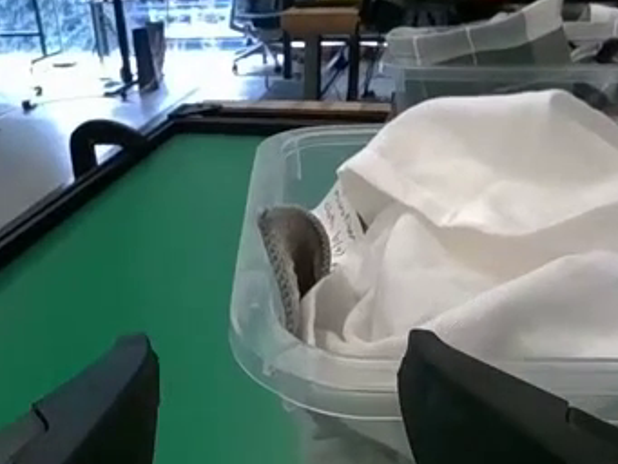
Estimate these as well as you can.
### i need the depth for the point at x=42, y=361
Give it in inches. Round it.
around 13 inches

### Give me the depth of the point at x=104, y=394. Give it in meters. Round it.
around 0.07 meters

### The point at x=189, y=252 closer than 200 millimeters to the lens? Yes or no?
no

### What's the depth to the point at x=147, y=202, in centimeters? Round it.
around 54 centimeters

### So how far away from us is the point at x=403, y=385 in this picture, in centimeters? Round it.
around 11 centimeters

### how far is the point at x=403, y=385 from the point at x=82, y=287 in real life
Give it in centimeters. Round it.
around 36 centimeters

